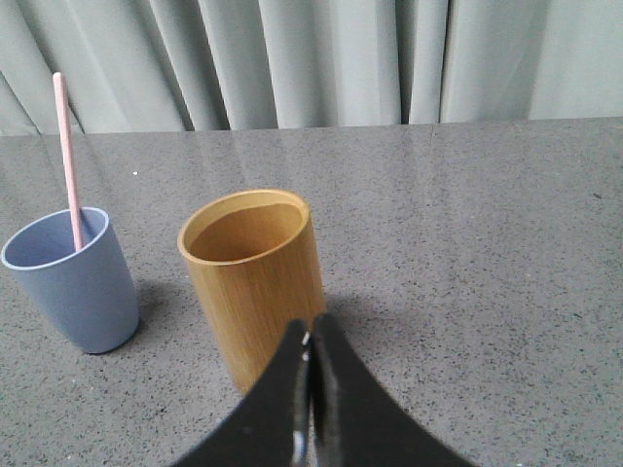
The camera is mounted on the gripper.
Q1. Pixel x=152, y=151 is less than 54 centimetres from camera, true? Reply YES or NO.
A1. NO

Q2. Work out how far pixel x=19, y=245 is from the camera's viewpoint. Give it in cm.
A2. About 37 centimetres

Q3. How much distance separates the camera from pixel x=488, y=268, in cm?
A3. About 42 centimetres

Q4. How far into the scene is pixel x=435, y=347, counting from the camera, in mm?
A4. About 355 millimetres

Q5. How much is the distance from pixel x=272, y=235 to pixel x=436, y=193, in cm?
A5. About 25 centimetres

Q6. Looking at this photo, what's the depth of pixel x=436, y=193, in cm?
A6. About 53 centimetres

